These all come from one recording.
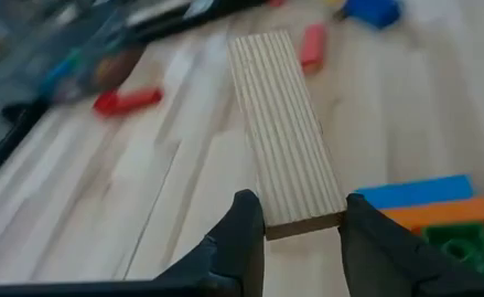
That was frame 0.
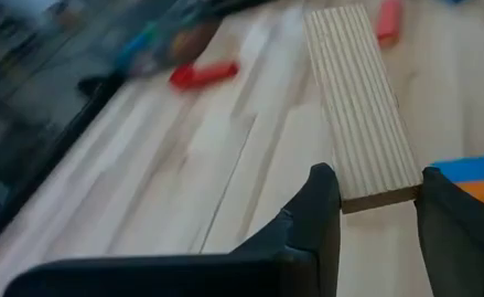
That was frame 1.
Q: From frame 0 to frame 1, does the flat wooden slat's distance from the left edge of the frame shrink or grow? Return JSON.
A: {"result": "grow"}
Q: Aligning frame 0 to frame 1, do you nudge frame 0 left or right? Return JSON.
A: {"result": "right"}
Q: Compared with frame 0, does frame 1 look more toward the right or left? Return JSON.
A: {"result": "left"}
